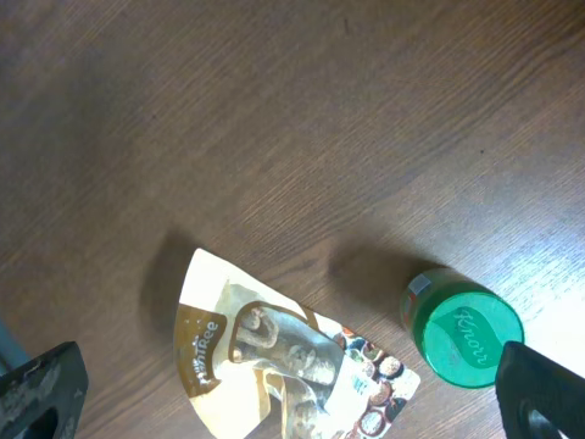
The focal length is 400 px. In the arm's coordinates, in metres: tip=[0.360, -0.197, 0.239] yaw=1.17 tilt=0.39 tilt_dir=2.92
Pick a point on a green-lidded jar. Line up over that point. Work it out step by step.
Green-lidded jar: at (462, 323)
Going straight down, the gripper lands at: (316, 245)
Offset right in the image ~ 0.096 m
Offset up in the image ~ -0.040 m
Image right, in the arm's axes = (cos(yaw), sin(yaw)) = (cos(1.17), sin(1.17)) = (0.390, 0.921)
Image up, in the arm's axes = (-sin(yaw), cos(yaw)) = (-0.921, 0.390)
Move = offset right * image right + offset up * image up = 0.096 * (0.390, 0.921) + (-0.040) * (-0.921, 0.390) = (0.074, 0.073) m
New position = tip + move = (0.360, -0.197) + (0.074, 0.073) = (0.434, -0.124) m
Length of the move = sqrt(0.074**2 + 0.073**2) = 0.104 m
Already lined up (within 0.02 m)? 0.104 >= 0.02, so no
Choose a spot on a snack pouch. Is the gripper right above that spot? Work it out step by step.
Snack pouch: at (262, 348)
Going straight down, the gripper lands at: (316, 245)
Offset right in the image ~ -0.042 m
Offset up in the image ~ -0.078 m
Image right, in the arm's axes = (cos(yaw), sin(yaw)) = (cos(1.17), sin(1.17)) = (0.390, 0.921)
Image up, in the arm's axes = (-sin(yaw), cos(yaw)) = (-0.921, 0.390)
Move = offset right * image right + offset up * image up = -0.042 * (0.390, 0.921) + (-0.078) * (-0.921, 0.390) = (0.055, -0.069) m
New position = tip + move = (0.360, -0.197) + (0.055, -0.069) = (0.415, -0.266) m
Length of the move = sqrt(0.055**2 + (-0.069)**2) = 0.088 m
Lined up (within 0.02 m)? 0.088 >= 0.02, so no
